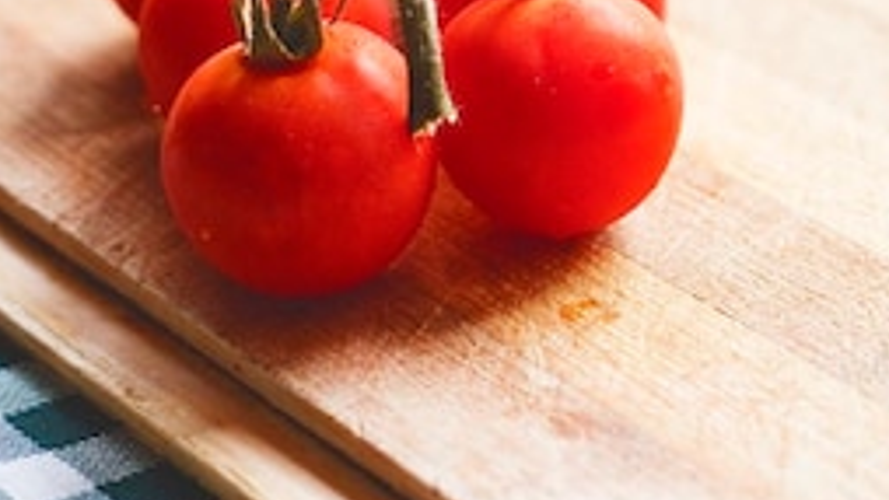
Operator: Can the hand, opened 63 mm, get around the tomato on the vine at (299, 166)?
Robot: Yes
